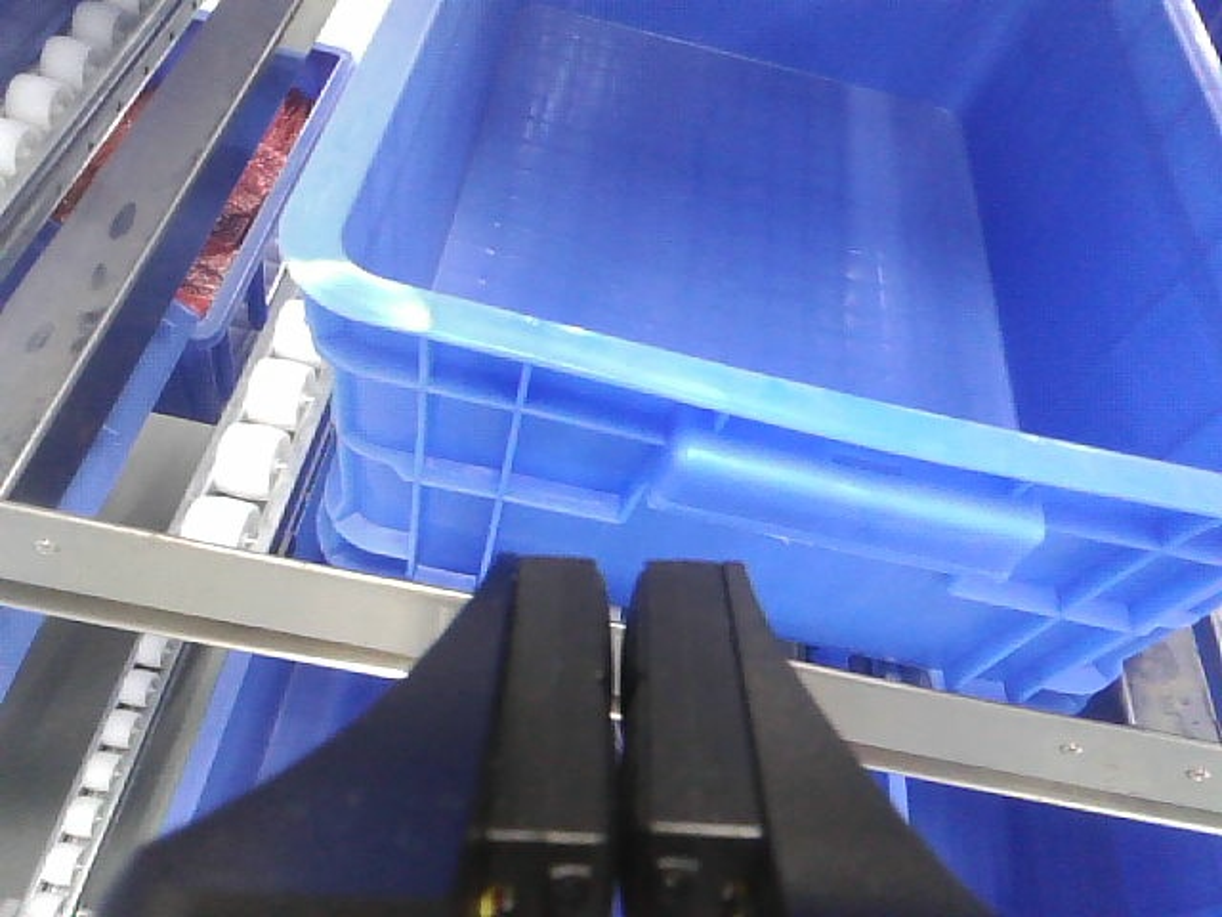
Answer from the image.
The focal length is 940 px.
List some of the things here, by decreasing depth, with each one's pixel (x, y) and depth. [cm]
- blue plastic bin: [1022, 858], 85.6 cm
- blue plastic bin: [907, 318], 48.0 cm

